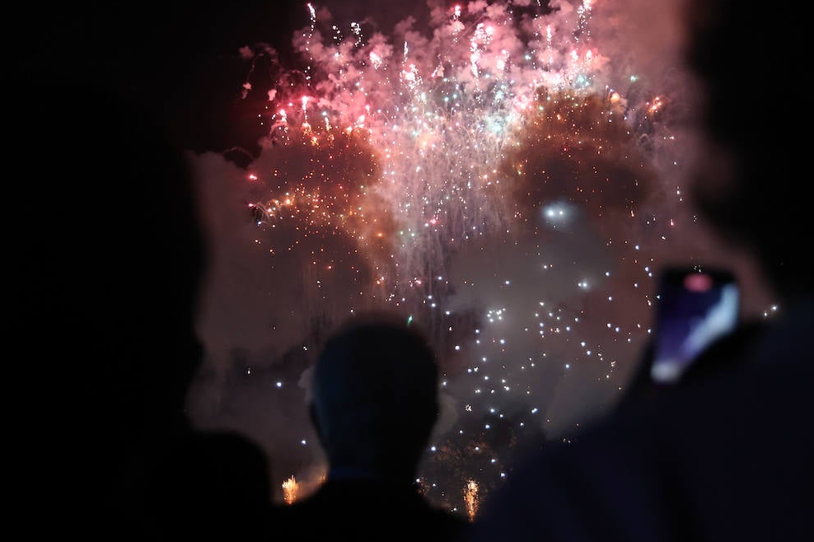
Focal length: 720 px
[INFO] width (the smartphone near (691, 317)): 2.9 inches
[INFO] range to the smartphone near (691, 317): 28.1 inches
